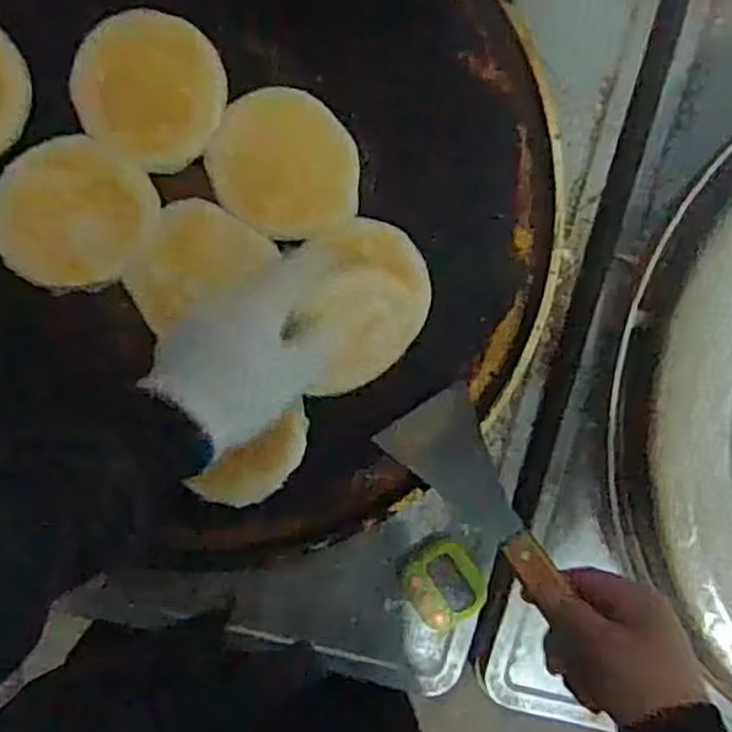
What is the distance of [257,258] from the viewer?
0.591 m

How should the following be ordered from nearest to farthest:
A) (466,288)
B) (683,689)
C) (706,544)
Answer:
(683,689) → (706,544) → (466,288)

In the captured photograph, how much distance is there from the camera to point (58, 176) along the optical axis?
1.891 ft

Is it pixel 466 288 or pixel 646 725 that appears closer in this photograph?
pixel 646 725

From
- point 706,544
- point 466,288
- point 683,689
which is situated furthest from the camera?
point 466,288

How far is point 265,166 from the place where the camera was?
591 millimetres

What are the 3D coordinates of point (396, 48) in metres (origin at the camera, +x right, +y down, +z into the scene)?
(0.025, -0.246, 0.619)

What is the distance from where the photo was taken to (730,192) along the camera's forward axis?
0.576 metres

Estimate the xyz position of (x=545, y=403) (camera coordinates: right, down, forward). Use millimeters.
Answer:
(156, 34, 662)

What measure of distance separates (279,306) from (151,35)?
0.787 feet

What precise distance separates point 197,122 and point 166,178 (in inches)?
1.85

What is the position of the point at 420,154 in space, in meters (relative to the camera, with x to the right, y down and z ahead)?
(0.045, -0.169, 0.633)

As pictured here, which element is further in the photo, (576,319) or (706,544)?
(576,319)

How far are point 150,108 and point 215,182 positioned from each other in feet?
0.220

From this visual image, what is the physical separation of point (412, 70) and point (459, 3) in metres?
0.060

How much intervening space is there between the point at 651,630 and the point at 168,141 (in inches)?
18.57

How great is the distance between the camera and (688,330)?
0.570 meters

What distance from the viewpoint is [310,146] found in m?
0.591

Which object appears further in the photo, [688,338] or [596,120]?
[596,120]

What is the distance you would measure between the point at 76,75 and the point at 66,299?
0.160 meters

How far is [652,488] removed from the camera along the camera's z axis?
1.892 feet

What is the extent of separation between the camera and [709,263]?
22.61 inches

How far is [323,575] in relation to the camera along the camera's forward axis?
656 millimetres
